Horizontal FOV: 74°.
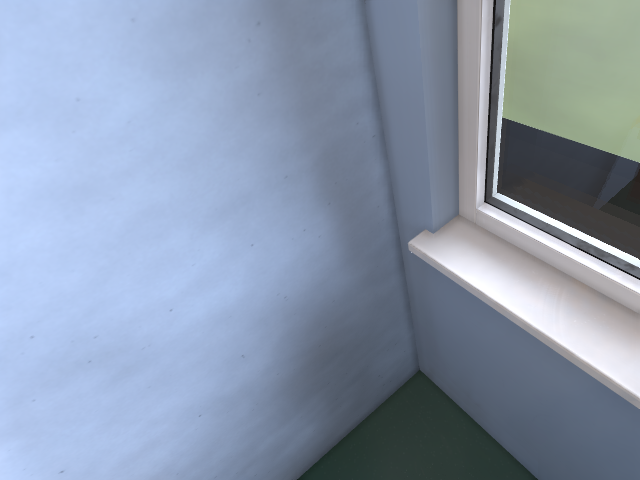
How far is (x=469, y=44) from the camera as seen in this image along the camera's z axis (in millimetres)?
723

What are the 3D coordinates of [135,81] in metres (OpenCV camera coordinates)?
(-0.259, -0.223, 0.594)

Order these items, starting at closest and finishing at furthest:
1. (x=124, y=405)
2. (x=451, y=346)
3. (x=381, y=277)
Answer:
(x=124, y=405) < (x=381, y=277) < (x=451, y=346)

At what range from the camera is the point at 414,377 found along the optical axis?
1689mm

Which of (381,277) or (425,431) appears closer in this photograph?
(381,277)

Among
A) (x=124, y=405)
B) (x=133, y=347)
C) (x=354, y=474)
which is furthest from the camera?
(x=354, y=474)

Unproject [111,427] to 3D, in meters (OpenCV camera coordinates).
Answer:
(-0.436, 0.392, 0.884)

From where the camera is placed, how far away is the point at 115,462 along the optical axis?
941 mm

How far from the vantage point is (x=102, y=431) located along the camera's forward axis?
2.869 feet

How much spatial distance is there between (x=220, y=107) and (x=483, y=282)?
2.038ft

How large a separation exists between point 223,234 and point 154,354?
28.9cm

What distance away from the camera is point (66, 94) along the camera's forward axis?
554mm

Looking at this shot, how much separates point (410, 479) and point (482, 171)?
110.9 cm

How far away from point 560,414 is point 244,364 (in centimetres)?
77.1

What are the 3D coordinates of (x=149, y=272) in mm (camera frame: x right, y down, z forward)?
(-305, 58, 757)

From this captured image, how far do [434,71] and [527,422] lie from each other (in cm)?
99.5

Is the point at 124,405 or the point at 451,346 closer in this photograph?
the point at 124,405

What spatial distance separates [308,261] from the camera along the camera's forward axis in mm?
993

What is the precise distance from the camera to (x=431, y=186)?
911mm

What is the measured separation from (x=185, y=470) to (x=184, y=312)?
534 millimetres

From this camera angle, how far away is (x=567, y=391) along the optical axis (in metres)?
0.932

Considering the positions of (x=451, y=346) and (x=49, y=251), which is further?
(x=451, y=346)

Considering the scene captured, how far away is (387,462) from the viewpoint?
150.0 cm
